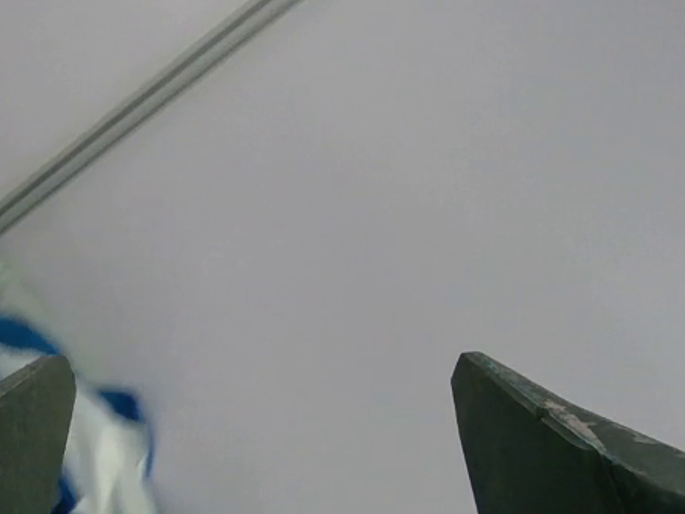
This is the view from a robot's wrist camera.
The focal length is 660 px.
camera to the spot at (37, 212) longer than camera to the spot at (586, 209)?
Yep
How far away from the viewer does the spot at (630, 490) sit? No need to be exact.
80 millimetres
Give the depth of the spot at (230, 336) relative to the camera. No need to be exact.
793 millimetres
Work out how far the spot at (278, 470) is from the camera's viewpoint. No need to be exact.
763 millimetres
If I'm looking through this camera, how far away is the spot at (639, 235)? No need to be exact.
688 millimetres
